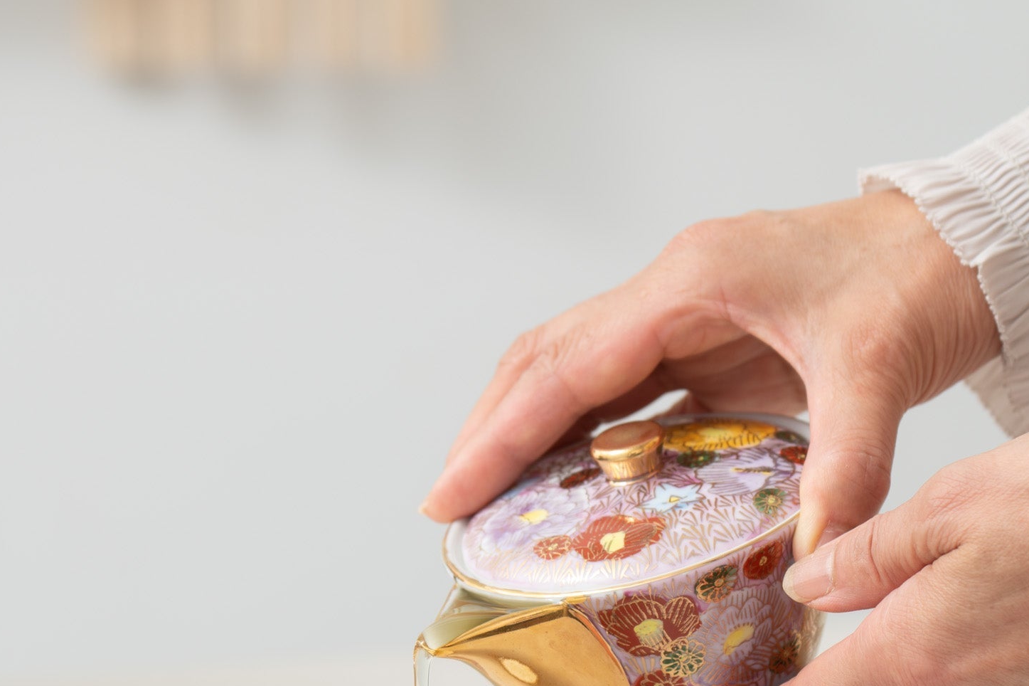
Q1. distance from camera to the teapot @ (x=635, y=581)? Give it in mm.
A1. 646 mm

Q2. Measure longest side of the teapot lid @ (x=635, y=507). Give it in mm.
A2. 94 mm

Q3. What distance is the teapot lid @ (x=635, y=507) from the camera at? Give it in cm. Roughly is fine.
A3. 67 cm

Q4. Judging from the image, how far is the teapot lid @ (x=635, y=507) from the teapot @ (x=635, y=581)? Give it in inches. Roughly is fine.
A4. 1 in

